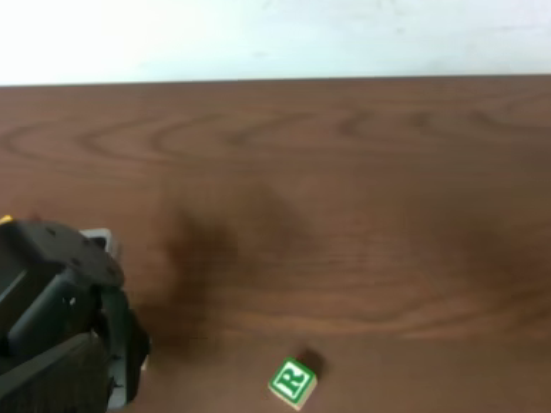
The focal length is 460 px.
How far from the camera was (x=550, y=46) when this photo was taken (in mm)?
568

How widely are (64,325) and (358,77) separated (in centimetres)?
51.6

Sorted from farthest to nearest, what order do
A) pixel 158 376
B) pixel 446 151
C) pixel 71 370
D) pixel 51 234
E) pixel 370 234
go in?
pixel 446 151 > pixel 370 234 > pixel 158 376 > pixel 51 234 > pixel 71 370

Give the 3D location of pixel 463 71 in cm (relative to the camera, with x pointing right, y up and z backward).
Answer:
(26.4, 18.9, -61.9)

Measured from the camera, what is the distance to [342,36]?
0.598 metres

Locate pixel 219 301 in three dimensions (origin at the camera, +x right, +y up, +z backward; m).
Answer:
(-0.054, -0.095, -0.474)

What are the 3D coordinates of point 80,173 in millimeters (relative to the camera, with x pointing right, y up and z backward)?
(-236, 41, -591)

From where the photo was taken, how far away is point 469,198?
492 mm

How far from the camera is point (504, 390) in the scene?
0.387 meters

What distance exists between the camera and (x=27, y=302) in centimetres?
23.8

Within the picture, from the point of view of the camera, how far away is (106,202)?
0.561m

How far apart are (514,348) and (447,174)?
201mm

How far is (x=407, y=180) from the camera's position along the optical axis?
518 mm

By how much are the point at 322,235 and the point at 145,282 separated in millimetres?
190

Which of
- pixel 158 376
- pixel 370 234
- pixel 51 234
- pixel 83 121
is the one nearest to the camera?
pixel 51 234

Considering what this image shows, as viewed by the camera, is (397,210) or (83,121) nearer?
(397,210)

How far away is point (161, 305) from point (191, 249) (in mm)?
65

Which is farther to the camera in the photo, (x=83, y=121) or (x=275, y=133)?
(x=83, y=121)

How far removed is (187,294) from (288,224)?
5.02 inches

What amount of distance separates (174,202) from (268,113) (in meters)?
0.167

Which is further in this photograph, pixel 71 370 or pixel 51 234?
pixel 51 234

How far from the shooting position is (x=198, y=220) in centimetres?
53.0

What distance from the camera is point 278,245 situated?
497 mm
